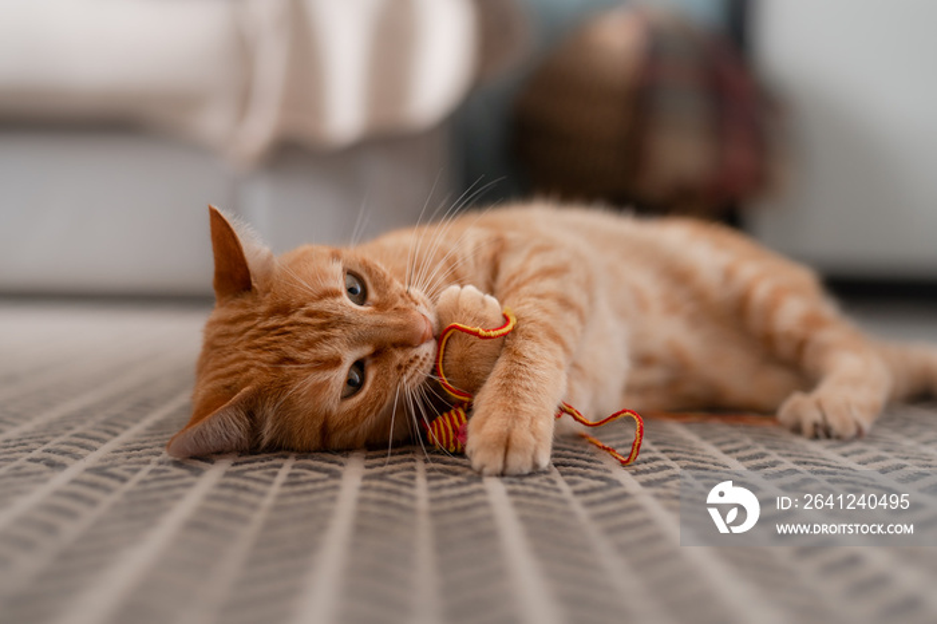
lens-to-orange cat lying down distance = 444mm
the orange cat lying down width, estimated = 127mm
